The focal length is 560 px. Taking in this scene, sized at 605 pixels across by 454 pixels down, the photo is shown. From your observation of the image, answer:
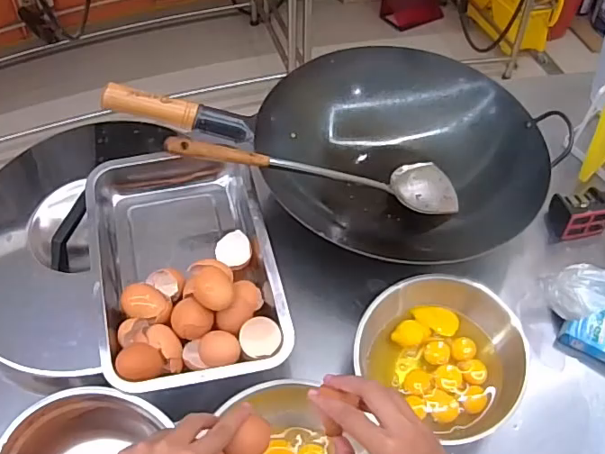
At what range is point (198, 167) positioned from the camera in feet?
2.450

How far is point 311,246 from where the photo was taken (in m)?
0.726

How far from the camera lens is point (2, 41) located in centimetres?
224.8

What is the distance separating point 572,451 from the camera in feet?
1.900

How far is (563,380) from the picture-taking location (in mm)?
665

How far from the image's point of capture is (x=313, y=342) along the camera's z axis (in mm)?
701
